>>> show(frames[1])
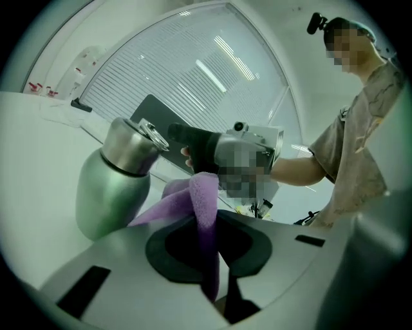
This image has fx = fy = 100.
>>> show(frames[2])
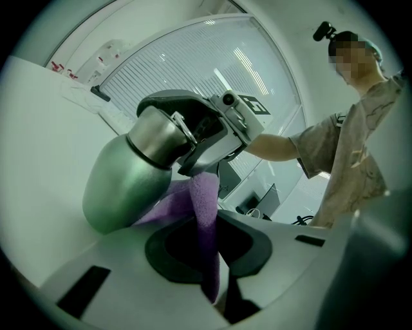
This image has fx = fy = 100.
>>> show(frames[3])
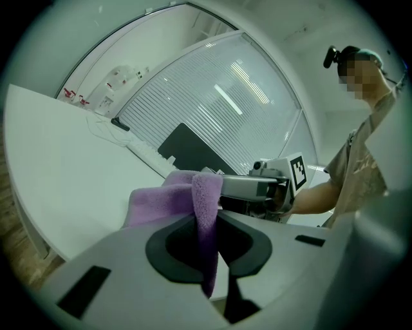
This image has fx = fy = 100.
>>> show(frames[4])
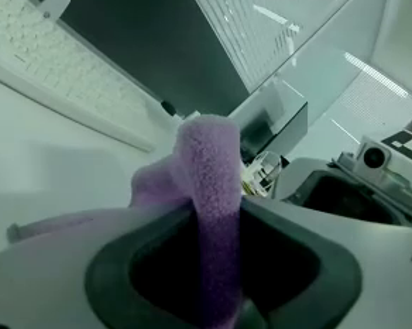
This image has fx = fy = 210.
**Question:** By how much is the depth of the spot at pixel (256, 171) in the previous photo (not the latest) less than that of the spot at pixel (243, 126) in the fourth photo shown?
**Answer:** 927 millimeters.

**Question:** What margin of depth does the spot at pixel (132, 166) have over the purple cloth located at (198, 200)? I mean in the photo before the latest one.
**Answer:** 146 millimeters.

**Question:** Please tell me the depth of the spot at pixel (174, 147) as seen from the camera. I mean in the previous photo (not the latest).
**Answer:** 571 millimeters.

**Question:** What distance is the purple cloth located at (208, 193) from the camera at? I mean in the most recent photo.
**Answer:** 101 millimeters.

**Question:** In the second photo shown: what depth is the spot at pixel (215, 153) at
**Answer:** 87 millimeters.

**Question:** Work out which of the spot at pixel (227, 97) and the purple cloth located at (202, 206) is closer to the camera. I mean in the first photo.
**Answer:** The purple cloth located at (202, 206).

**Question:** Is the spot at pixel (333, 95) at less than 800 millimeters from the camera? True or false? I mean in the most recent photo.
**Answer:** False.

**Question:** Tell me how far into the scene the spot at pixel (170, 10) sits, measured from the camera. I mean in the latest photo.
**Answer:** 378 millimeters.

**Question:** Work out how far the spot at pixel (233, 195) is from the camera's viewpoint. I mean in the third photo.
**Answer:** 107 millimeters.

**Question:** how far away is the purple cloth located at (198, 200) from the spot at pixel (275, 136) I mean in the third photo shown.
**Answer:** 1084 millimeters.

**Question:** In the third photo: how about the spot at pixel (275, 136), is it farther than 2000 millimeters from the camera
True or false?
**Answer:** False.

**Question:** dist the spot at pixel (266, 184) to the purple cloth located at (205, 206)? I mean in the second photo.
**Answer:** 1222 millimeters.

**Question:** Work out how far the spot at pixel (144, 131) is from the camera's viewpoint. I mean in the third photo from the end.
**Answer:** 65 millimeters.

